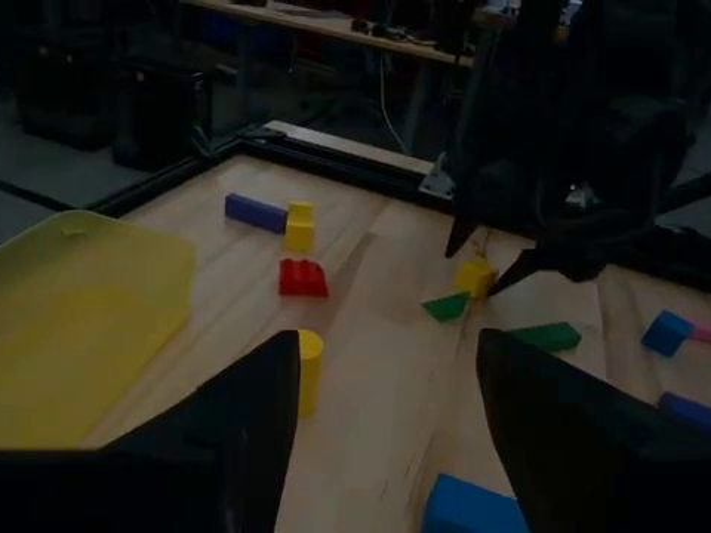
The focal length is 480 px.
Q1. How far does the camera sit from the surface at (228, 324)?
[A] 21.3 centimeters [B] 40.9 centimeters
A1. [B] 40.9 centimeters

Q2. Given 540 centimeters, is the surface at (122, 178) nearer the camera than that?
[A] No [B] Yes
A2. [B] Yes

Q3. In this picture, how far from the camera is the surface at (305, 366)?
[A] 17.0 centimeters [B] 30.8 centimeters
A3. [B] 30.8 centimeters

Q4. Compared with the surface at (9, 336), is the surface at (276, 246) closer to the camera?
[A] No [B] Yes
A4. [A] No

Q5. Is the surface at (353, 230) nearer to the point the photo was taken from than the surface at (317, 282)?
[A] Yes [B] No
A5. [B] No

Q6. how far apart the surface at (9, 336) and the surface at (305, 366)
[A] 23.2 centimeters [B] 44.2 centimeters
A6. [A] 23.2 centimeters

